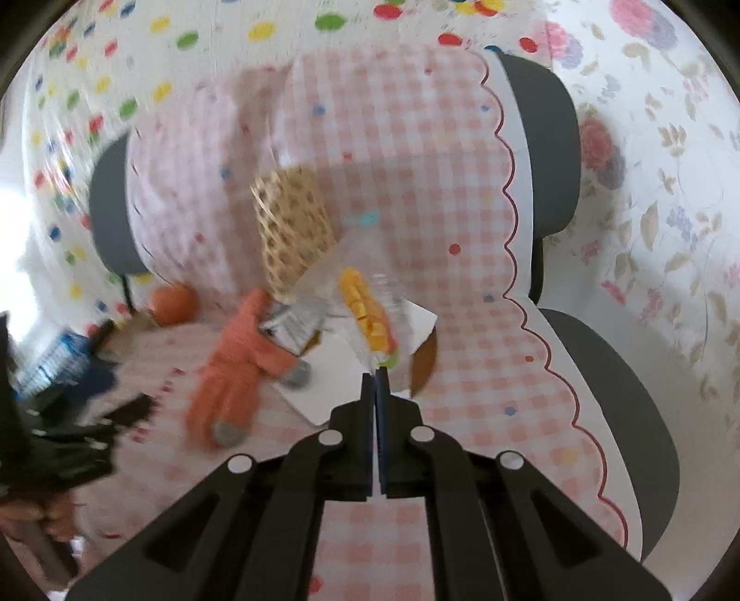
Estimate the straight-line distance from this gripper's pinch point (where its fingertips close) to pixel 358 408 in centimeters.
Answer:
3.6

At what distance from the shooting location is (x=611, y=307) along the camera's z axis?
406mm

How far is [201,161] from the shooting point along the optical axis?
27.8cm

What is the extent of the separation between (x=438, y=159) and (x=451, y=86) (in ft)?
0.337

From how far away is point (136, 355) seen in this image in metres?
0.313

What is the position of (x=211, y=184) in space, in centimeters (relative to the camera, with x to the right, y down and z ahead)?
(-19.5, -15.8, 28.9)

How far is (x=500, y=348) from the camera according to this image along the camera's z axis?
10.85 inches

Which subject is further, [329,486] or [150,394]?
[150,394]

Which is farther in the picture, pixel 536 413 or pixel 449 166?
pixel 449 166

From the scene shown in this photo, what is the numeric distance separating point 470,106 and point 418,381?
0.312m

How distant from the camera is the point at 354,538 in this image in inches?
5.44

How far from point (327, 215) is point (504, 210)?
20.8cm

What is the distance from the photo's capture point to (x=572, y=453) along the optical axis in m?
0.159

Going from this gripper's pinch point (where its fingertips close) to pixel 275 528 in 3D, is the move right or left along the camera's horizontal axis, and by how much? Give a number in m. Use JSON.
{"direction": "left", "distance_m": 0.020}

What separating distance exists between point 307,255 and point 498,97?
29.5 centimetres

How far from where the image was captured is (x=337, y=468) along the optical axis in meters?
0.069

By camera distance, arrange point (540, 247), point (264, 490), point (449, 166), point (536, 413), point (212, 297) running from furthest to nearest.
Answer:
1. point (212, 297)
2. point (540, 247)
3. point (449, 166)
4. point (536, 413)
5. point (264, 490)

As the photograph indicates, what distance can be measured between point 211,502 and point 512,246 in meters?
0.370

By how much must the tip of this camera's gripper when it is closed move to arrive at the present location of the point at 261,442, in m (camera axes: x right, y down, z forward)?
(-0.086, 0.066, 0.067)

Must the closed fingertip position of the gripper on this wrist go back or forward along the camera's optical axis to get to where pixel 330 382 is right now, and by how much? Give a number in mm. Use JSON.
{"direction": "forward", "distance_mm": 122}

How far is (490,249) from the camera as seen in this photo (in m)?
0.326

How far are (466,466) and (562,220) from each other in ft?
1.171

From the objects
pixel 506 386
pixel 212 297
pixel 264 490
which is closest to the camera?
pixel 264 490

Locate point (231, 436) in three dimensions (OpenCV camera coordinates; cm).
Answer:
(-10.7, 9.7, 19.0)

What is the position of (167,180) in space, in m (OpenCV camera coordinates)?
(-0.283, -0.185, 0.294)

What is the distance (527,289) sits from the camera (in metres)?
0.345

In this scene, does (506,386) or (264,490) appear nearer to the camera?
(264,490)
